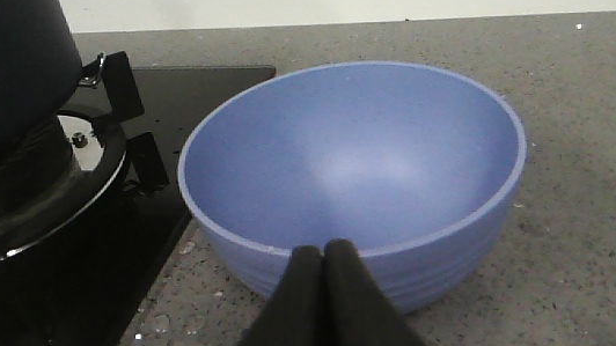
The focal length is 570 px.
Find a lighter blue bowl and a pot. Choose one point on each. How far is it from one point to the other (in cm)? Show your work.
Lighter blue bowl: at (396, 157), depth ≈ 31.6 cm
Pot: at (15, 63), depth ≈ 28.8 cm
Offset across the image ≈ 20.2 cm
Depth offset = 31.6 − 28.8 = 2.8 cm
Total distance = √(offset across the image² + depth offset²) = √(20.2² + 2.8²) = 20.4 cm
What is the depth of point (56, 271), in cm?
29.9
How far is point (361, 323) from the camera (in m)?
0.08
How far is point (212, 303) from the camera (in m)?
0.27
